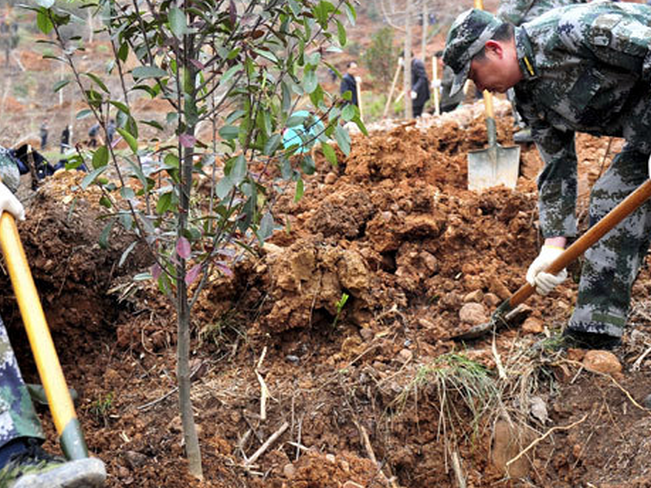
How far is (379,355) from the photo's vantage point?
11.9ft

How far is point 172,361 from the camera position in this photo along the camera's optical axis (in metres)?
3.69

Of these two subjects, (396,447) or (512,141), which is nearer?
(396,447)

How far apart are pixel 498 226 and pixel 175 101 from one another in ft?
9.04

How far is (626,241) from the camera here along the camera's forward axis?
3.48 meters

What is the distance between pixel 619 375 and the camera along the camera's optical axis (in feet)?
10.8

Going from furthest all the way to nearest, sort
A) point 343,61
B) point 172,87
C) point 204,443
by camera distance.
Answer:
1. point 343,61
2. point 204,443
3. point 172,87

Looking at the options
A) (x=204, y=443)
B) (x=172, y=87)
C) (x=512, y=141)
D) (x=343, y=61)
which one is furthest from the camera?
(x=343, y=61)

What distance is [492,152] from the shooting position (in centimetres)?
573

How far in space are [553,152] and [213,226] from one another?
169 cm

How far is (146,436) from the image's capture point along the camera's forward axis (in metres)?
3.01

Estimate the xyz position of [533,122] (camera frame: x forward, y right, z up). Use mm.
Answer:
(3513, 912, 538)

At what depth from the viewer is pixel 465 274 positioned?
4.27 m

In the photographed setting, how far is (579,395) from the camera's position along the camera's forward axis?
128 inches

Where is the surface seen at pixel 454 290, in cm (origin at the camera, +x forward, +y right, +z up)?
(416, 66, -23)

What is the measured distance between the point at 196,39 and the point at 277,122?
14.0 inches

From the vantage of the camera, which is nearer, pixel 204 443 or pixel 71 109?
pixel 204 443

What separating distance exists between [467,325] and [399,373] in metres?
0.68

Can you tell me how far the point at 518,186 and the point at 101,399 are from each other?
10.8 ft

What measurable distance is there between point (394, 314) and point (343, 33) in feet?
6.24

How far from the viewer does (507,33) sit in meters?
3.21

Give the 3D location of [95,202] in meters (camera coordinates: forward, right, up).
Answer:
(4.31, -1.29, 0.24)
